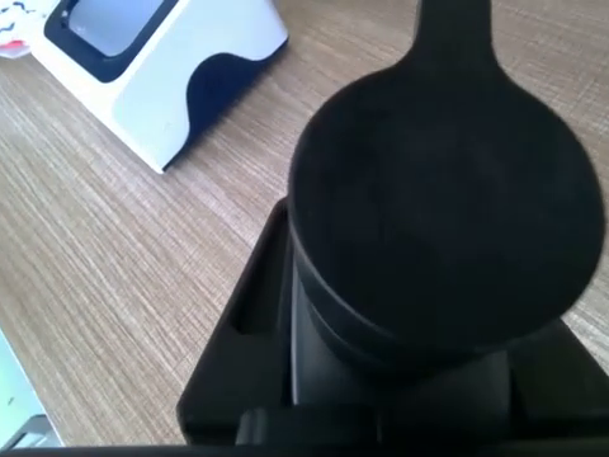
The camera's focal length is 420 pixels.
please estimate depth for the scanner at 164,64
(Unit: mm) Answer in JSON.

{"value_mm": 203}

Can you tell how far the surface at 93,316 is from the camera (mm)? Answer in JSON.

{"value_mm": 223}

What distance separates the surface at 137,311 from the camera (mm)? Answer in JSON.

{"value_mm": 215}

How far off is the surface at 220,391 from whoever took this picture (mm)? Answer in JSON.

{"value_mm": 75}

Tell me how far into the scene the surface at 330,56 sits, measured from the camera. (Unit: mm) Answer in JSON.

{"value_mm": 242}

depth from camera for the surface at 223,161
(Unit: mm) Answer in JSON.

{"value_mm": 236}

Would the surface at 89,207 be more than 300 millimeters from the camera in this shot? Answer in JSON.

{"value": false}

